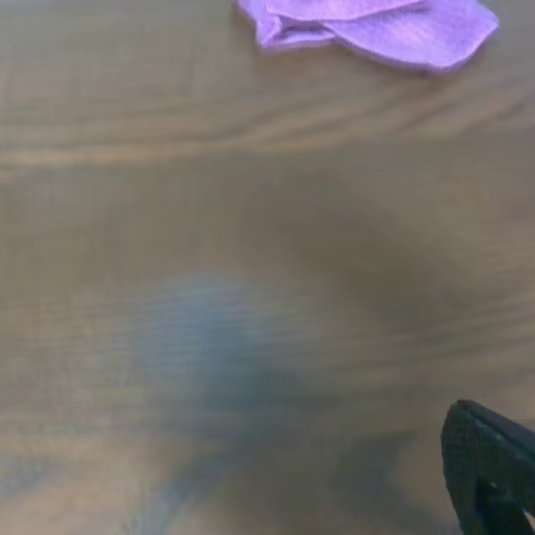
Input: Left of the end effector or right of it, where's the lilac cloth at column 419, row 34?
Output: Right.
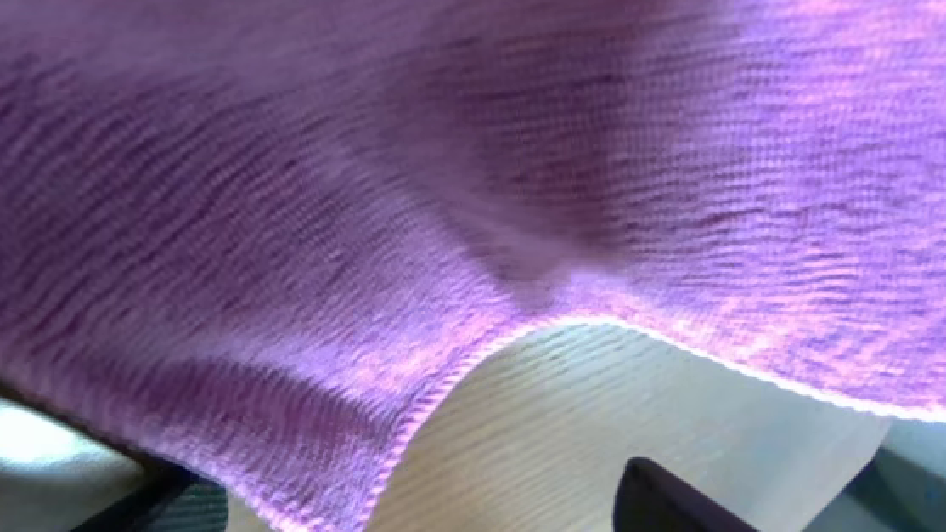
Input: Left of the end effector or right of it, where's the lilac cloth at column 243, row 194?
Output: Left.
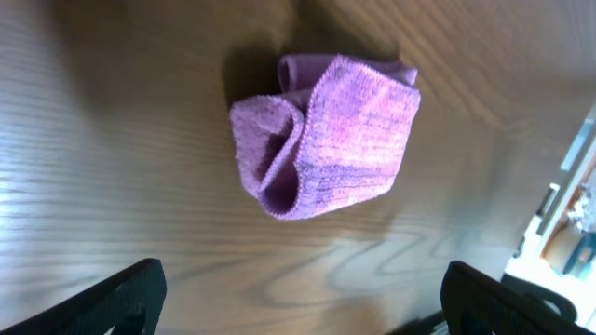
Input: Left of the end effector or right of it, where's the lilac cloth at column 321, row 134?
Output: Right.
